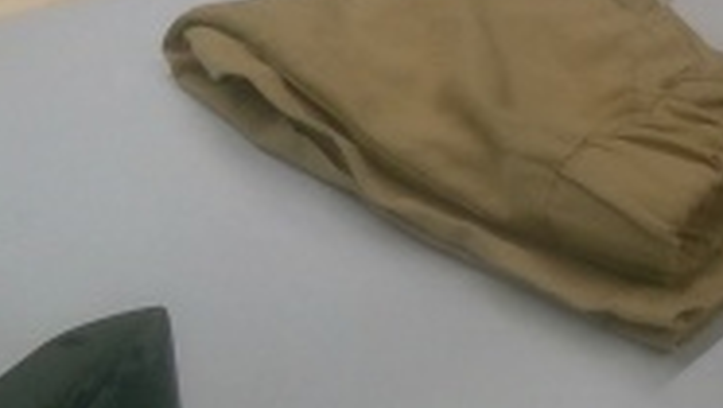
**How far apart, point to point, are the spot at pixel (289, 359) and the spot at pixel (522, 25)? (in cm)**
about 17.4 centimetres

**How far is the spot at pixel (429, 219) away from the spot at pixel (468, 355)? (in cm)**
about 4.6 centimetres

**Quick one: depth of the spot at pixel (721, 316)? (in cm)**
about 22.3 centimetres

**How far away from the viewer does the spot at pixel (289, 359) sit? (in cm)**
about 22.1 centimetres

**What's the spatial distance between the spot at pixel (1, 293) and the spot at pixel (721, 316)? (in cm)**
about 20.1 centimetres

